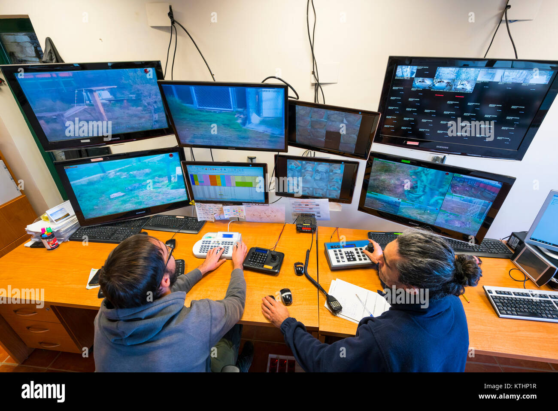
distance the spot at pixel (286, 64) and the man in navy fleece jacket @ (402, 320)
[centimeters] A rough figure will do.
~159 centimeters.
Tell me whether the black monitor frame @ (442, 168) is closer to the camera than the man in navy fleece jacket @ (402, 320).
No.
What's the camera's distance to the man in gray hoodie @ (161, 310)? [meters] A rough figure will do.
~1.10 meters.
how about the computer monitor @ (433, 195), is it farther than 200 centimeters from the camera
No.
